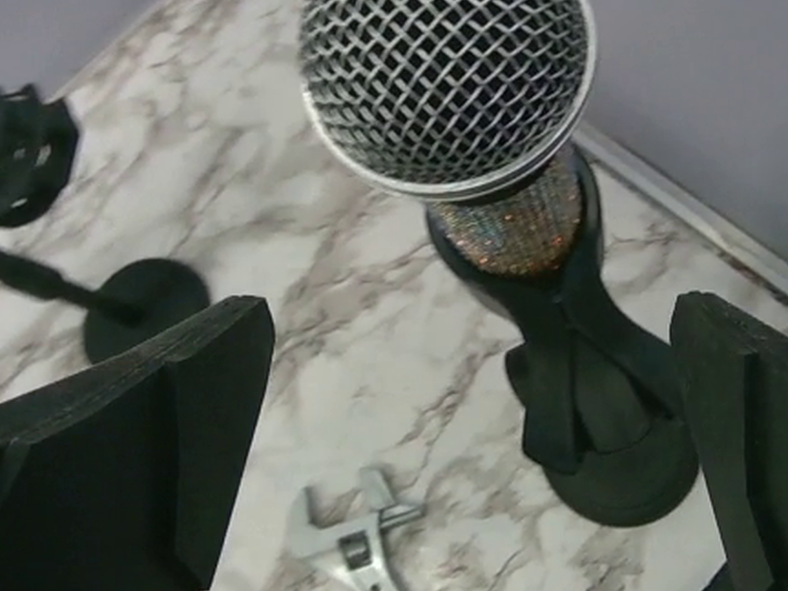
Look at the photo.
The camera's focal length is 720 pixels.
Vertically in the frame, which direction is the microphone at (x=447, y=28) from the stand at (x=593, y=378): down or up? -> up
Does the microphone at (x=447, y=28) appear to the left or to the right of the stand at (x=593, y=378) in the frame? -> left
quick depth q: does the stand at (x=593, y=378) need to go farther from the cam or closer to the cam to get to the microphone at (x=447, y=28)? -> closer
